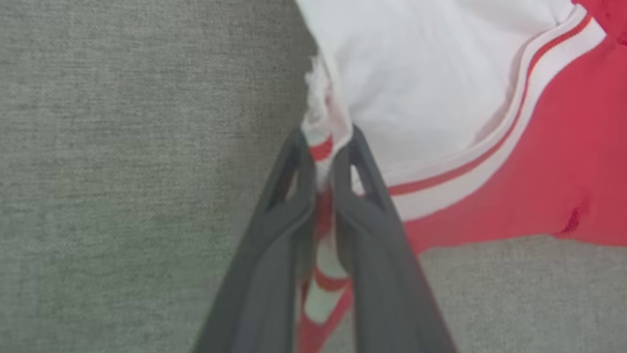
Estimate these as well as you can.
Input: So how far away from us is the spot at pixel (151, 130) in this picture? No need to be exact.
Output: Approx. 15 cm.
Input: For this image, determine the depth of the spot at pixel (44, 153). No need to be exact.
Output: Approx. 14 cm.
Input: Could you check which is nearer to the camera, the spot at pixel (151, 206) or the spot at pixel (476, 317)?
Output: The spot at pixel (151, 206).
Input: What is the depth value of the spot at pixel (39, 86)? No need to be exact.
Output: Approx. 14 cm.
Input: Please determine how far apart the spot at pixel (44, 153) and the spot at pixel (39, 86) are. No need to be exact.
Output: Approx. 2 cm.
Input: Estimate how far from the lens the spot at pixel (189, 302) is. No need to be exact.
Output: Approx. 15 cm.
